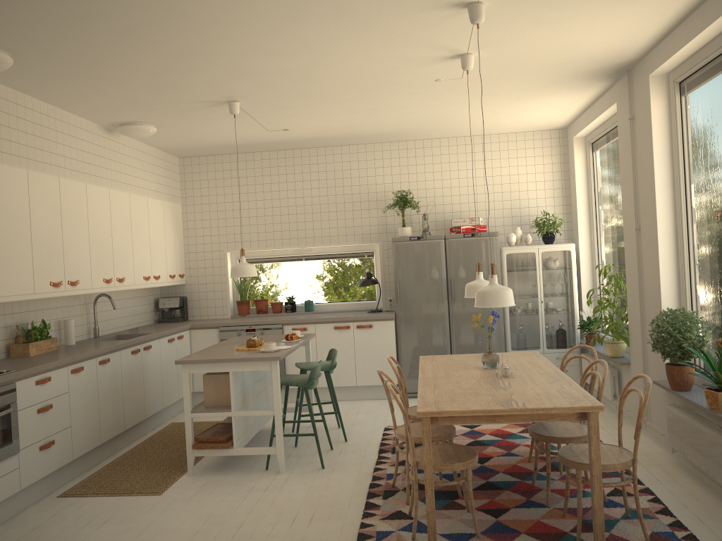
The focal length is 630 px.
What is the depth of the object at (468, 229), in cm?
694.7
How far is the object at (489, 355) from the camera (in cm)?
415.3
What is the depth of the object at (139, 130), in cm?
584.2
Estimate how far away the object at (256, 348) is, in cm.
504.8
